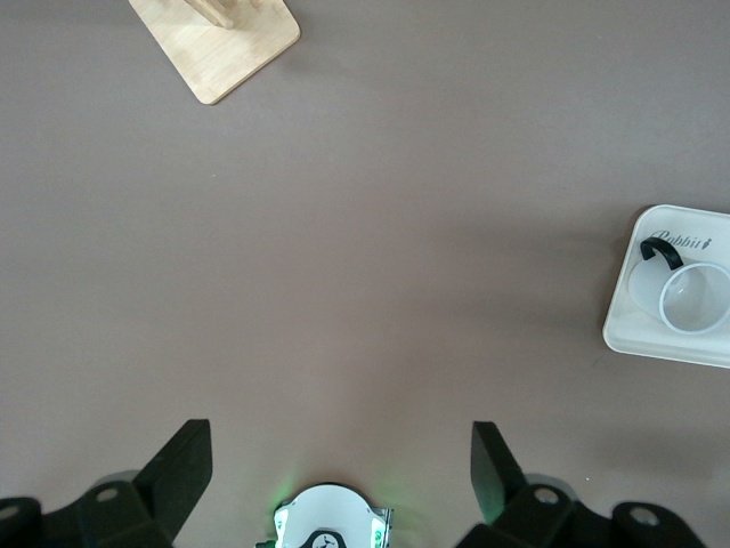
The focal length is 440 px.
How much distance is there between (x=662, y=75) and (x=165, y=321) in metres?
0.768

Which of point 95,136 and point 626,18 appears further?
point 95,136

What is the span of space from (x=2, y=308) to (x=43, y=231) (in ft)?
0.482

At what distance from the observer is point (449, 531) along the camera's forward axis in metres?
0.759

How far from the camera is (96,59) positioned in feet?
1.890

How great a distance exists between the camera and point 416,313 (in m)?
0.657

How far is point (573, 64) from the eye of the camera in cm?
56.6

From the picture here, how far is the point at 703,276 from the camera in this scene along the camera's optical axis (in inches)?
22.96

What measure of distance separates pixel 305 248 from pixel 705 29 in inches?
23.06

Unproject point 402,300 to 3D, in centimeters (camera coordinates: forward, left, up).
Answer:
(65.3, -4.9, -3.2)

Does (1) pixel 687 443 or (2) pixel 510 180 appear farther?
(1) pixel 687 443

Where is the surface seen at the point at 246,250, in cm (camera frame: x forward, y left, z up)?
(63.8, 17.6, 4.1)

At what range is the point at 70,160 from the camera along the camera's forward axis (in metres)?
0.609

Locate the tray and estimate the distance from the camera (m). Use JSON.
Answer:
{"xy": [638, 330], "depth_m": 0.650}

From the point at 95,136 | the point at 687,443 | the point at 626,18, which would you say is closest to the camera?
the point at 626,18

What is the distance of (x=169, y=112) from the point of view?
0.591 meters

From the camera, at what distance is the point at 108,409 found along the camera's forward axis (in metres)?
0.710

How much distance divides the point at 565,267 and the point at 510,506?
591 mm
